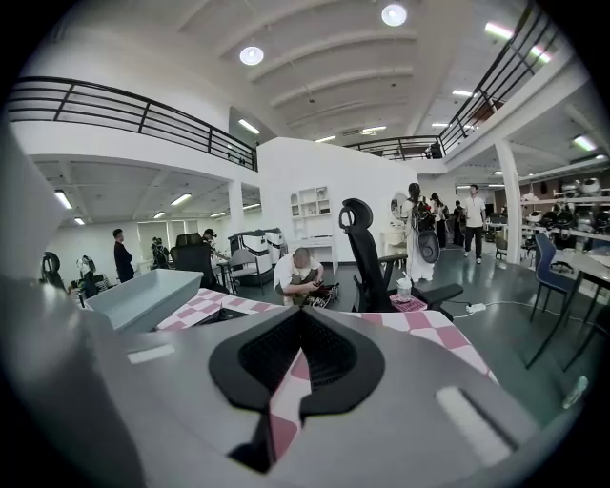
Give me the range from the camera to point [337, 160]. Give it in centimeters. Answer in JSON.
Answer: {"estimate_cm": 312}
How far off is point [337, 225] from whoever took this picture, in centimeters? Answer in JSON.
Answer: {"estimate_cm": 325}
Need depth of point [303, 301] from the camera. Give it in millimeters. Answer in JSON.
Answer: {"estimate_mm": 1734}
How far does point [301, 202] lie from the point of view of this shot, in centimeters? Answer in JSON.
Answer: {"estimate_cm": 345}
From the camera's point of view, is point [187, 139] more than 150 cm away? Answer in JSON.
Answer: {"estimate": true}
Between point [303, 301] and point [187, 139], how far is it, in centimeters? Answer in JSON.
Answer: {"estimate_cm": 386}
